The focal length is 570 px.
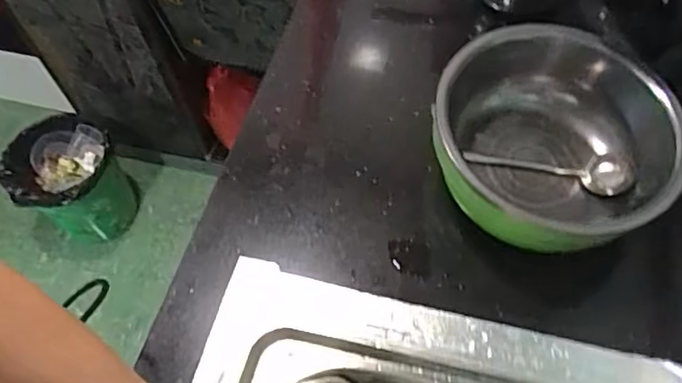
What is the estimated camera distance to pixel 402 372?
1.849 feet

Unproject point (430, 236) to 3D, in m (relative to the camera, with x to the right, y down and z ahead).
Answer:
(0.098, 0.049, 0.629)

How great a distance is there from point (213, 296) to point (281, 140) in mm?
209

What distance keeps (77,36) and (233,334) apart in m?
0.90

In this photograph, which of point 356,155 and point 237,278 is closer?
point 237,278

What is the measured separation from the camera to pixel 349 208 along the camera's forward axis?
648 millimetres

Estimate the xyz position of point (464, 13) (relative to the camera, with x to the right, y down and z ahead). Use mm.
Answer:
(177, -256, 827)

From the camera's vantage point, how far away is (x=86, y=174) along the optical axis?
1.32 meters

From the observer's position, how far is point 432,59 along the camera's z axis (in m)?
0.91

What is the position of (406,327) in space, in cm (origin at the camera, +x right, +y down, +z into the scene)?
(6.5, 13.4, 56.6)

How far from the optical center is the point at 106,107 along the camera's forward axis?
1408mm

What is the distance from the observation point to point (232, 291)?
599 millimetres

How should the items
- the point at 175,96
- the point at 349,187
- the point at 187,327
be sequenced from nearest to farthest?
the point at 187,327 < the point at 349,187 < the point at 175,96

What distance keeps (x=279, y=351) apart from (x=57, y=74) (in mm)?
1055

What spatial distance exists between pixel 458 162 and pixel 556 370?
8.47 inches

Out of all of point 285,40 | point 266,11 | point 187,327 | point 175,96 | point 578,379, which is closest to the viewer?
point 578,379

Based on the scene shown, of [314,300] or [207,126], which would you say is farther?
[207,126]

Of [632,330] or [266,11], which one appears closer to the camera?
[632,330]

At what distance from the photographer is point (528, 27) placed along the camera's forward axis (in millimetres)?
604

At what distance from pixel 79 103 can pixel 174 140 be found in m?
0.24

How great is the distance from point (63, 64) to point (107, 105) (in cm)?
14.2

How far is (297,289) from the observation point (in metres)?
0.60

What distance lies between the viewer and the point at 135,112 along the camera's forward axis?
4.623 ft
